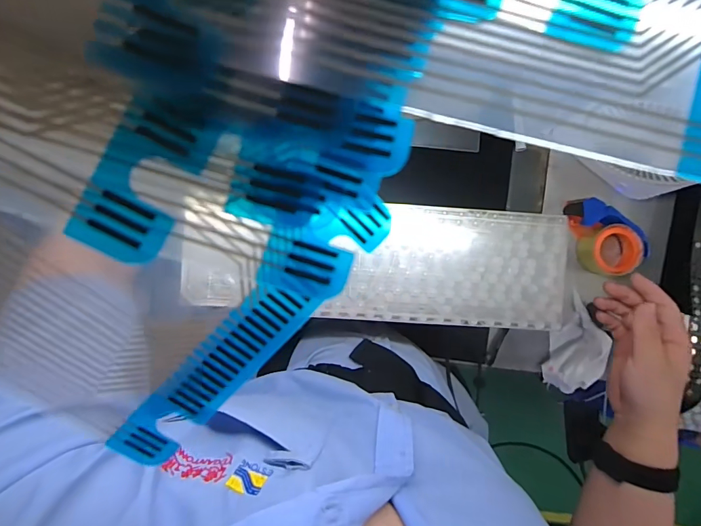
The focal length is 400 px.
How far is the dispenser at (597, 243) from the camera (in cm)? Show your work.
Opposite edges: (564, 205), (647, 254)
True size ≈ 16.4 cm
Size in the image = √((647 − 564)² + (254 − 205)²) = 96 px
Distance = focal length × true size ÷ size in the image = 400 × 16.4 ÷ 96 = 68.3 cm
